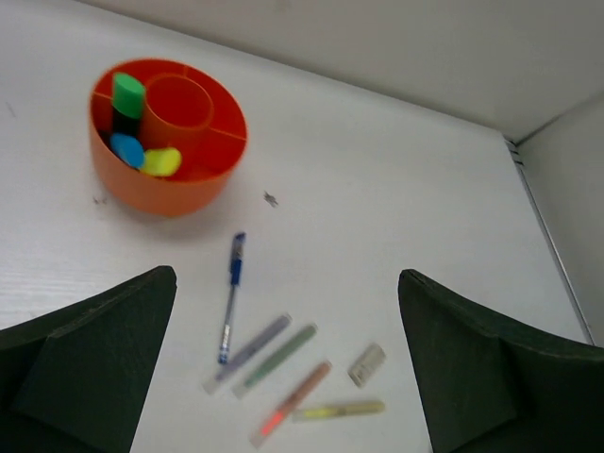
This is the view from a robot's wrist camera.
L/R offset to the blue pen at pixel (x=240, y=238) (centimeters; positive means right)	-6.4
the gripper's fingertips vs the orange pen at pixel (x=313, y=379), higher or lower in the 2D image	higher
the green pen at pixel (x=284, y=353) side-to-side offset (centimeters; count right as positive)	-1.0
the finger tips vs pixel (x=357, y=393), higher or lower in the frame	higher
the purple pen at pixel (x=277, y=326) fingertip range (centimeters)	27.9
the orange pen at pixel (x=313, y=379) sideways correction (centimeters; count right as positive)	2.3
